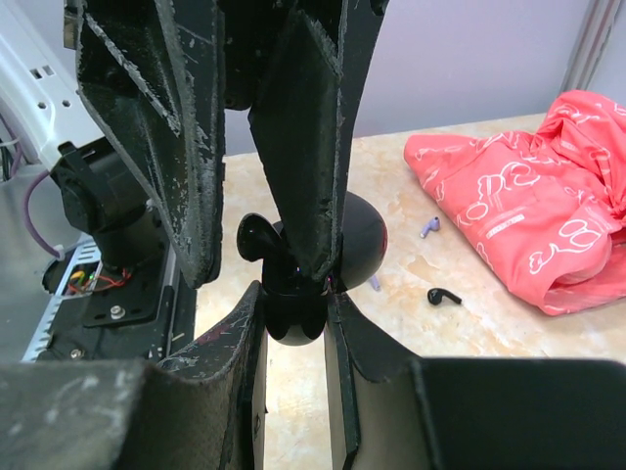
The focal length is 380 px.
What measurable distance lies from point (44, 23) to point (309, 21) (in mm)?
640

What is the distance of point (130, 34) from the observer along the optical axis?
0.105 m

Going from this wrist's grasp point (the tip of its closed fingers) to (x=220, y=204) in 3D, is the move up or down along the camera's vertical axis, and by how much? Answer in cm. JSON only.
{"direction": "up", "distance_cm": 2.8}

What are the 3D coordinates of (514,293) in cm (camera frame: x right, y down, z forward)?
(19.4, 5.3, 36.6)

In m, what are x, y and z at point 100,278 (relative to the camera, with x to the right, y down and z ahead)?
(-0.233, 0.044, 0.417)

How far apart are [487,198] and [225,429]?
39.8cm

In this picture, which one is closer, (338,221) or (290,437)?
(338,221)

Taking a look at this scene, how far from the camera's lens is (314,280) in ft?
0.377

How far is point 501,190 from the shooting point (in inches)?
15.63

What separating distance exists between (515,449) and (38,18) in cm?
74.0

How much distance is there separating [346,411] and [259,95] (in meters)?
0.111

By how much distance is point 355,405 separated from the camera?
6.4cm

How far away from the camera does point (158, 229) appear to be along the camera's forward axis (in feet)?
1.516

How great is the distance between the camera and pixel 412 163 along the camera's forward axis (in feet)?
1.733

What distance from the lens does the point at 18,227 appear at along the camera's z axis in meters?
0.513

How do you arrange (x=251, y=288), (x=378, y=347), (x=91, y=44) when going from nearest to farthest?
(x=378, y=347), (x=91, y=44), (x=251, y=288)

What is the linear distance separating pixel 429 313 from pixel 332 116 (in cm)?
30.5

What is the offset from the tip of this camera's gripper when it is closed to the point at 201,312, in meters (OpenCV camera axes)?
(-0.109, 0.056, 0.240)

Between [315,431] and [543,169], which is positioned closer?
[315,431]

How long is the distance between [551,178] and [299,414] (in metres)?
0.338

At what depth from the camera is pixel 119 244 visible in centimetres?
40.3

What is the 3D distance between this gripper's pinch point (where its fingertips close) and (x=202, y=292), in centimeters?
28.7

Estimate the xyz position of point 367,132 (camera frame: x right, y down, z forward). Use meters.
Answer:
(0.104, -0.202, 0.735)

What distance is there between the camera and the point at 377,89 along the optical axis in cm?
68.7

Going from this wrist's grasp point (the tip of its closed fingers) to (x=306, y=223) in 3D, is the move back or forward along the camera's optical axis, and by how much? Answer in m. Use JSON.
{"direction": "back", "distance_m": 0.035}

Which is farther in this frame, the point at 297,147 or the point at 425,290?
the point at 425,290

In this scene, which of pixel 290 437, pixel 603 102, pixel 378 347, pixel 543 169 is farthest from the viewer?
pixel 603 102
